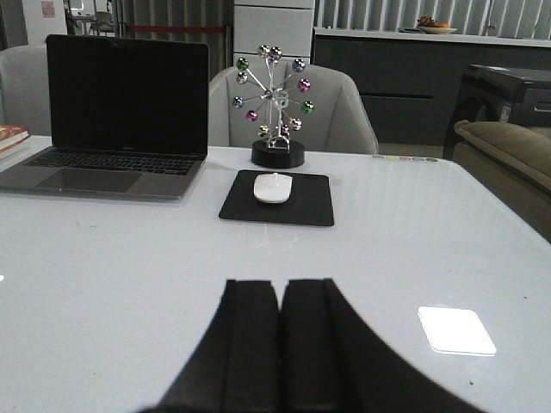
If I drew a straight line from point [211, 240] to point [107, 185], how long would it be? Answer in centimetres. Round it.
Approx. 24 centimetres

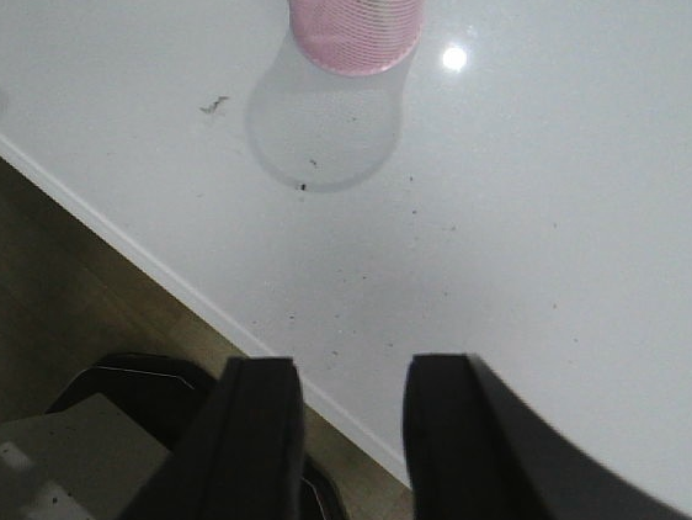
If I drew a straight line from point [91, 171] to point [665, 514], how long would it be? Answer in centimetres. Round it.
Approx. 35 centimetres

